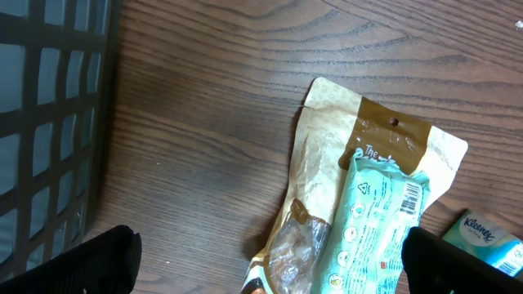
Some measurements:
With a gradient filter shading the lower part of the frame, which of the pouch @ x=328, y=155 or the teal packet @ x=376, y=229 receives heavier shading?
the teal packet

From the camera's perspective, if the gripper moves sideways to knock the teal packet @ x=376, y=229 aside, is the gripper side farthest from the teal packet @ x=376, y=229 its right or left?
left

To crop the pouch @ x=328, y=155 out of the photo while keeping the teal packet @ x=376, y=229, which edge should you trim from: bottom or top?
top

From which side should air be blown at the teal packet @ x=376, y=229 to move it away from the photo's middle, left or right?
left

